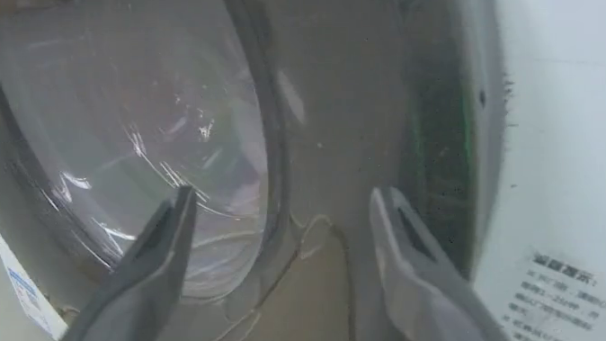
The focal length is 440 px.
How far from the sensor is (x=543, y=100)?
152 mm

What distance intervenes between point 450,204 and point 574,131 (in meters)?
0.047

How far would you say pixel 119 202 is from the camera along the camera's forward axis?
0.386 metres

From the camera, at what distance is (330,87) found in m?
0.158

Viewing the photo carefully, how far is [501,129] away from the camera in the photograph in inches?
6.32

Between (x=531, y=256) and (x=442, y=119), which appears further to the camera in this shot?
(x=531, y=256)

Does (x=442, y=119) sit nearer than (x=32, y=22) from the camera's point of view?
Yes

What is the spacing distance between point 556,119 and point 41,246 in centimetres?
41.5

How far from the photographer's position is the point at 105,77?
1.140 feet

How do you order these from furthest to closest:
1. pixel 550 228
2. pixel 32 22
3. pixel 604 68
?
pixel 32 22
pixel 550 228
pixel 604 68

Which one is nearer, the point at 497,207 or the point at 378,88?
the point at 378,88

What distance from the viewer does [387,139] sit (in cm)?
15.2

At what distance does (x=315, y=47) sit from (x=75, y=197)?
0.327m

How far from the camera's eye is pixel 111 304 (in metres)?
0.073

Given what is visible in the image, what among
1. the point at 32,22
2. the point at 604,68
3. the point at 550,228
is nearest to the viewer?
the point at 604,68

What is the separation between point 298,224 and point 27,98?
313mm

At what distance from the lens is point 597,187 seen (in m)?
0.153

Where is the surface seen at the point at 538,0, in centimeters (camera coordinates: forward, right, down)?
(14.2, 7.4, -5.3)

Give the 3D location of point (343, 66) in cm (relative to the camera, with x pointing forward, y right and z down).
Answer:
(15.2, 1.3, -3.6)

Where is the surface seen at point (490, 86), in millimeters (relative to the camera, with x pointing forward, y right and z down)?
(149, 62, -28)

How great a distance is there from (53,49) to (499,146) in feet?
1.135

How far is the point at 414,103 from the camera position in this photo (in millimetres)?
143

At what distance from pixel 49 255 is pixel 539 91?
406 mm
